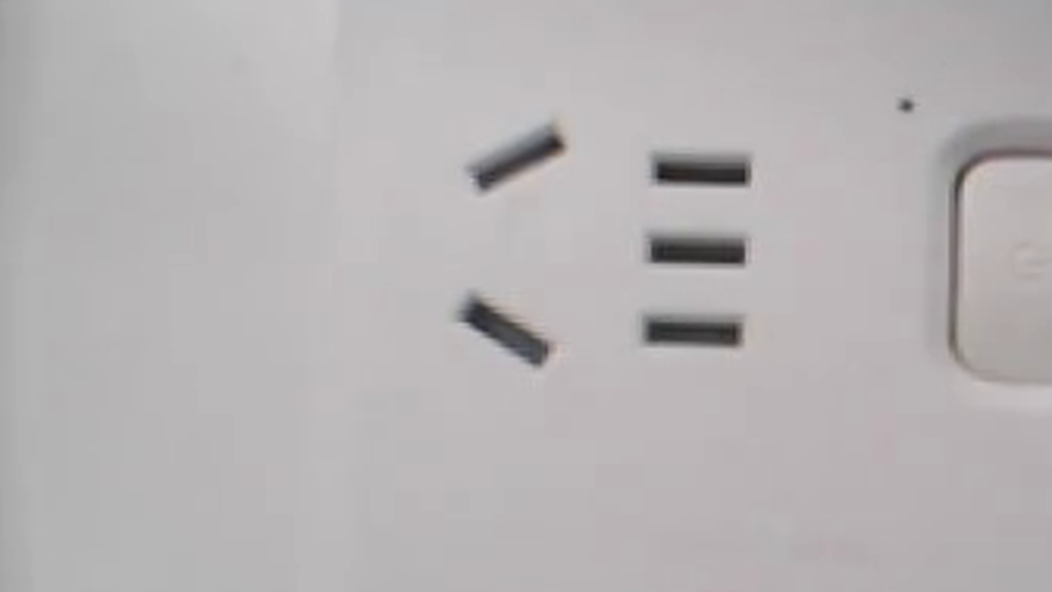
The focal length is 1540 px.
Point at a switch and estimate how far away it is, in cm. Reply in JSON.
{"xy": [1028, 211], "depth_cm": 11.4}
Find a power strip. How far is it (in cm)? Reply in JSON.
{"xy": [768, 512], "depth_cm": 11.0}
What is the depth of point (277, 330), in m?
0.144
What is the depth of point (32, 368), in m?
0.144
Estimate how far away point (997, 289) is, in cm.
11.3
